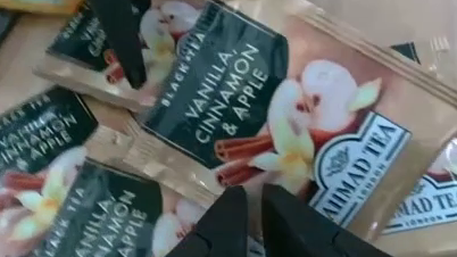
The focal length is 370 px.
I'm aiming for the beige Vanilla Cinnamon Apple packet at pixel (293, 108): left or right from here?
Looks like right.
